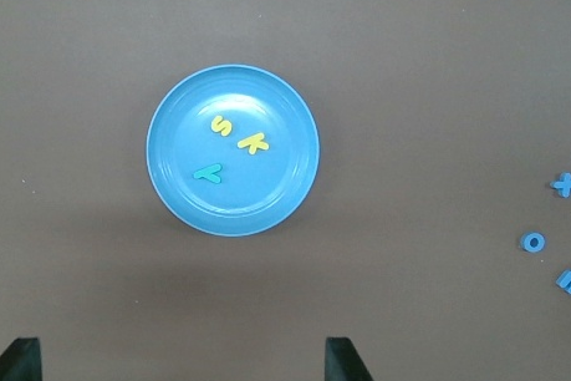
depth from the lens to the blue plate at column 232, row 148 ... 0.569 m
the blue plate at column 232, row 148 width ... 0.197 m
